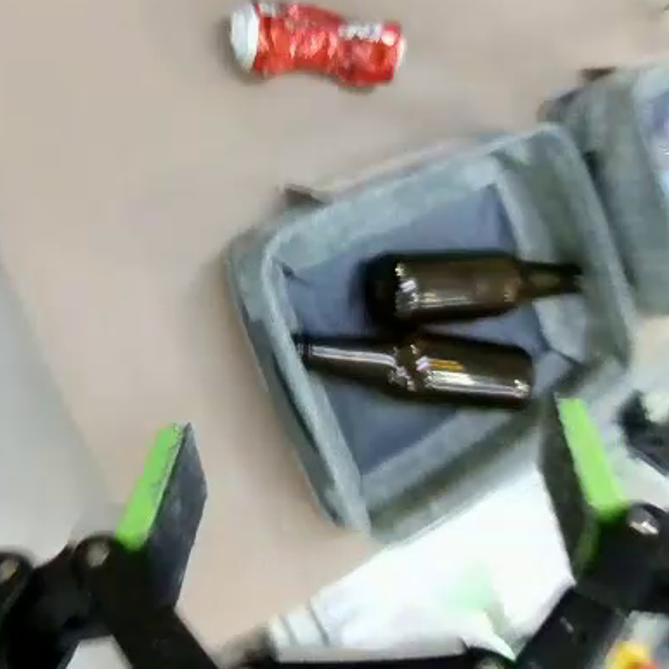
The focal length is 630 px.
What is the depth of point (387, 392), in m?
0.43
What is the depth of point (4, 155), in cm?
40.9
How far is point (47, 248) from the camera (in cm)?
41.1
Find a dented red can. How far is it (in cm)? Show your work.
Pixel: (318, 44)
Edges: (311, 74), (319, 6)
Apparent size = √((319 − 311)² + (74 − 6)²) = 68 px
True size ≈ 5.1 cm
Distance from the camera = focal length × true size ÷ apparent size = 630 × 5.1 ÷ 68 = 47.2 cm
